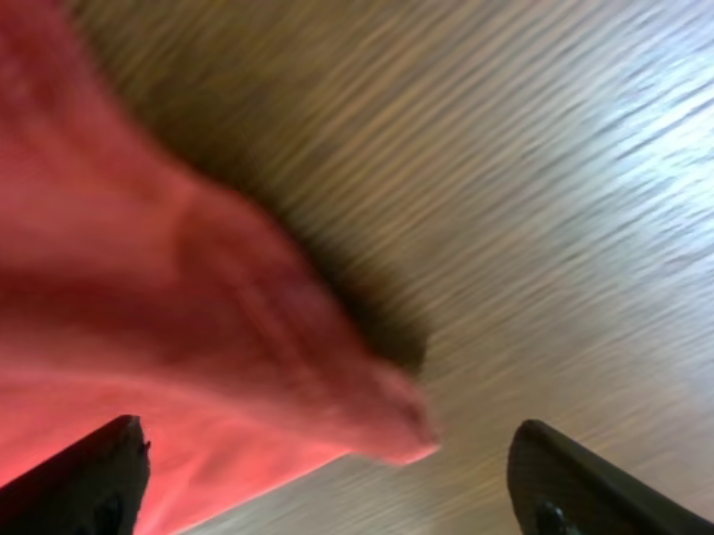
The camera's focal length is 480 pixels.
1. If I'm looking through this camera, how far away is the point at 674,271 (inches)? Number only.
4.2
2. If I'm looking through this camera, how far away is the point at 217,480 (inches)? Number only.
5.3
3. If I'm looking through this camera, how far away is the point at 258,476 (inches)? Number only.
5.3
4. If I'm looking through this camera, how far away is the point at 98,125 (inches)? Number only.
3.3
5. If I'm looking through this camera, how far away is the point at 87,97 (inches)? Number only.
3.2
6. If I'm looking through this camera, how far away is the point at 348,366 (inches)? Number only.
4.3
